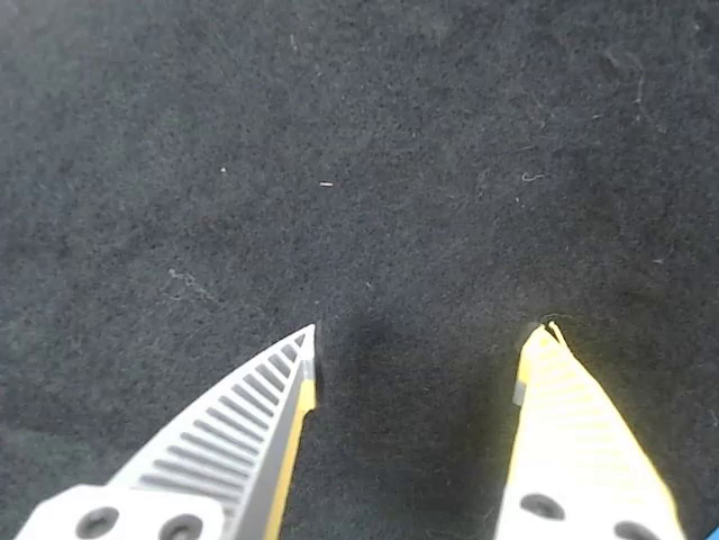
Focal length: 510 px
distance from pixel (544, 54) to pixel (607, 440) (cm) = 10
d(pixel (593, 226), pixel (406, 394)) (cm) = 7
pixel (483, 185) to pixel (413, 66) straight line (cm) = 4
